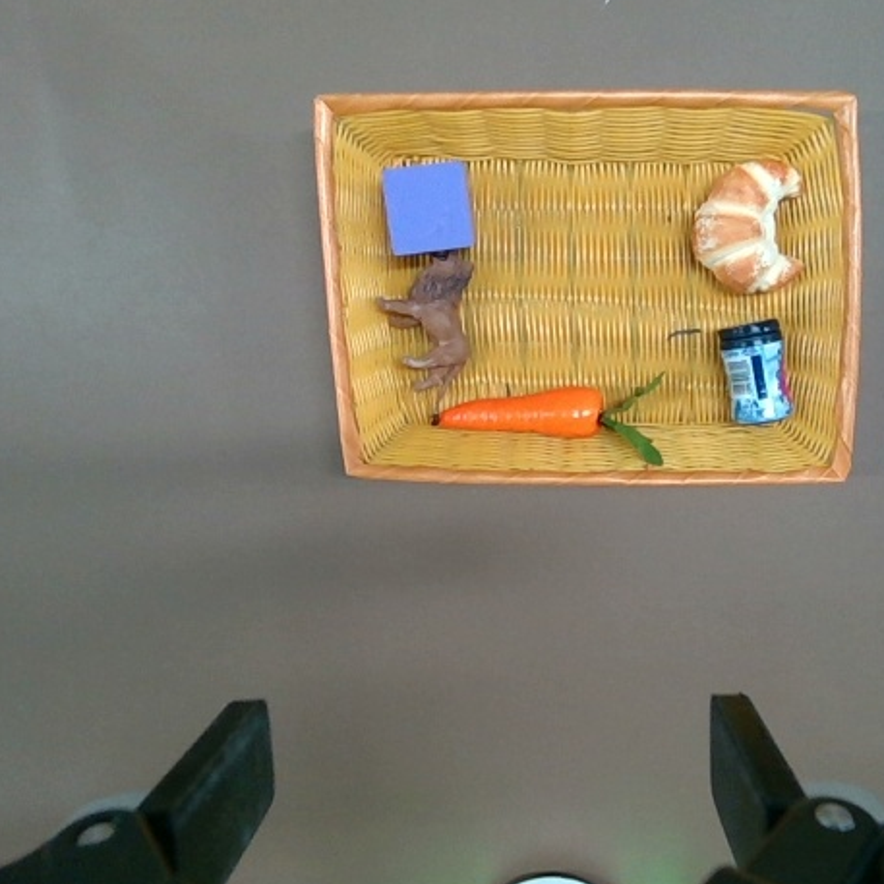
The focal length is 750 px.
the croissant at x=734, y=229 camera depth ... 22.0 inches
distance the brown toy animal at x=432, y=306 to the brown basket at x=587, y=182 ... 6.3 inches
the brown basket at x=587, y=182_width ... 15.4 inches
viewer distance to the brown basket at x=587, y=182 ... 23.6 inches
